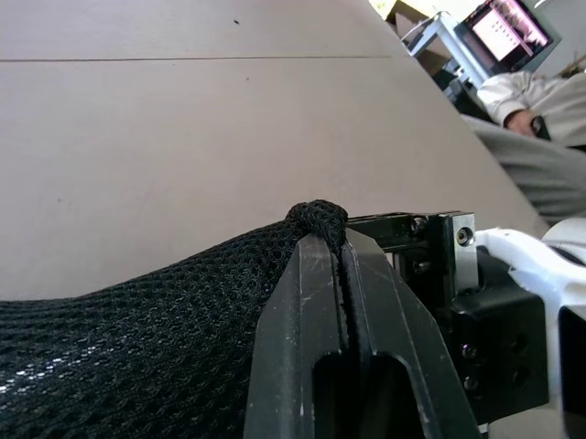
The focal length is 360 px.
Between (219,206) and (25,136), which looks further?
(219,206)

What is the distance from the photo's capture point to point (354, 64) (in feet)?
1.27

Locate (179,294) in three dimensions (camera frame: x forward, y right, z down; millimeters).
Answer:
(92, -29, 19)

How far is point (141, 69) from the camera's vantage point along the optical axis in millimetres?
209

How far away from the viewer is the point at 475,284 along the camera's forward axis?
12.4 centimetres

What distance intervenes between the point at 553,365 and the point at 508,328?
0.72 inches

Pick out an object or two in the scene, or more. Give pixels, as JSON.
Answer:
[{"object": "seated person", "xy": [560, 105]}]

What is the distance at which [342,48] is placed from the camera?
0.39m

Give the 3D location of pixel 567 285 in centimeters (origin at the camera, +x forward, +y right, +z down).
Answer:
(10.5, 8.1, 1.9)

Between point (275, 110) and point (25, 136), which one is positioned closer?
point (25, 136)

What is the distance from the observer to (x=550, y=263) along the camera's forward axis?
0.364ft

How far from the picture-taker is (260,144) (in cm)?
23.2

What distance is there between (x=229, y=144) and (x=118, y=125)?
62mm

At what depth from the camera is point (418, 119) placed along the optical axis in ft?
1.34

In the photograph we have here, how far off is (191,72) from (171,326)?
193 millimetres

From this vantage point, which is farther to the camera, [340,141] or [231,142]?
[340,141]

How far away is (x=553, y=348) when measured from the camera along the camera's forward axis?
4.31 inches

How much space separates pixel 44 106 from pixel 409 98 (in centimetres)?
37.9
